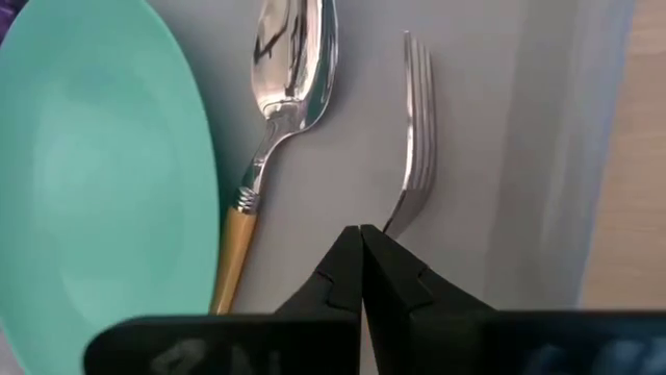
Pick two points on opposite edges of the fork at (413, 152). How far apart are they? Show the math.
True size ≈ 6.4 cm
Opposite edges: (406, 226), (425, 47)
Apparent size = sqrt((425 - 406)^2 + (226 - 47)^2) = 180 px
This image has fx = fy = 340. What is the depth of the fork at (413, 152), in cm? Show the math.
Depth = focal length * true size / apparent size = 340 * 6.4 / 180 = 12.1 cm
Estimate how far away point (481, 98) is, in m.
0.111
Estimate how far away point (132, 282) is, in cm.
19.7
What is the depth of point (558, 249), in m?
0.101
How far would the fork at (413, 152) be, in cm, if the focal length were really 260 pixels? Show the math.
Depth = focal length * true size / apparent size = 260 * 6.4 / 180 = 9.2 cm
